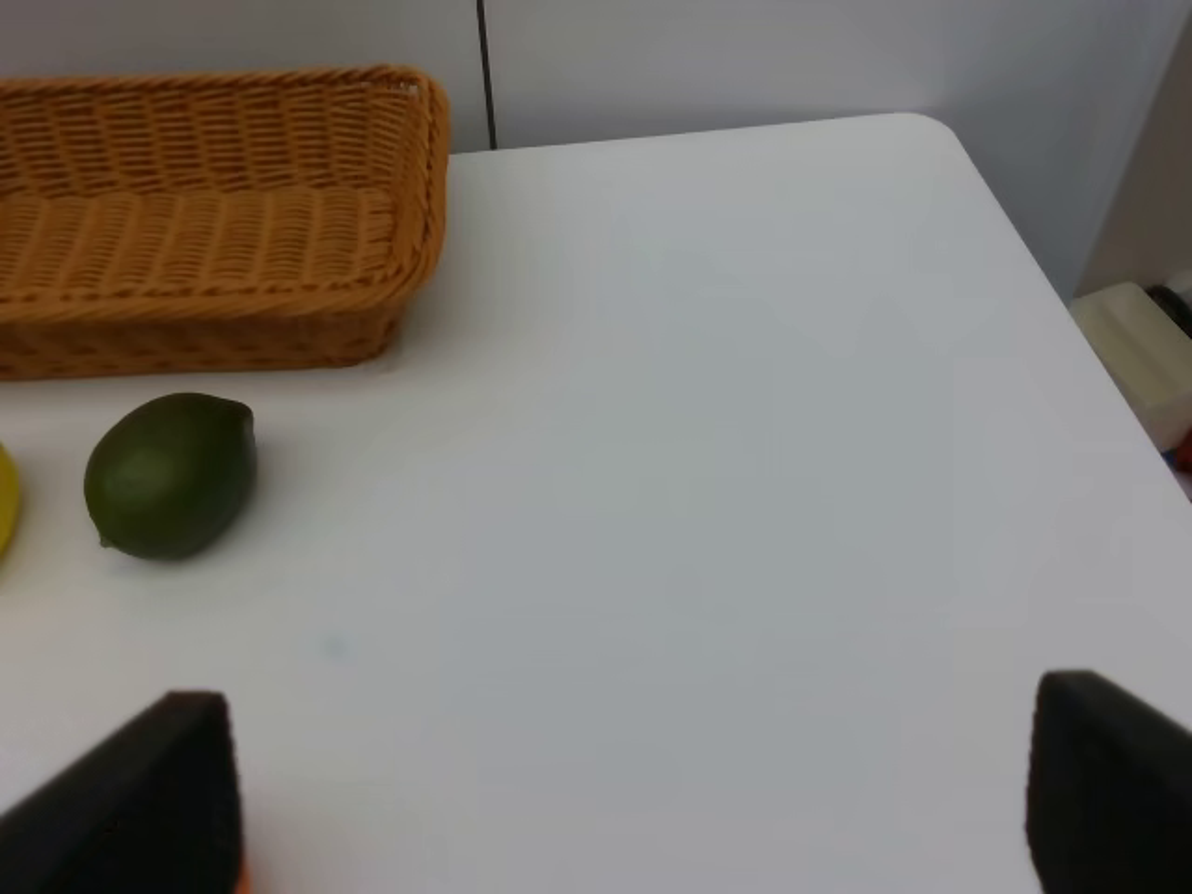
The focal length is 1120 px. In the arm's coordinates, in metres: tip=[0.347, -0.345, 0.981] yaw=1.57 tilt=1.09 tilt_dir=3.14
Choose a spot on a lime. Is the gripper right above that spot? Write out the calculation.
Lime: at (172, 475)
Where the gripper would land: below the image
Offset right in the image ≈ -0.169 m
Offset up in the image ≈ 0.227 m
Image right, in the arm's axes = (cos(yaw), sin(yaw)) = (cos(1.57), sin(1.57)) = (0.001, 1.000)
Image up, in the arm's axes = (-sin(yaw), cos(yaw)) = (-1.000, 0.001)
Move = offset right × image right + offset up × image up = -0.169 × (0.001, 1.000) + 0.227 × (-1.000, 0.001) = (-0.227, -0.169) m
New position = tip + move = (0.347, -0.345) + (-0.227, -0.169) = (0.120, -0.514) m
Length of the move = √((-0.227)² + (-0.169)²) = 0.283 m
Lined up (within 0.02 m)? 0.283 ≥ 0.02, so no
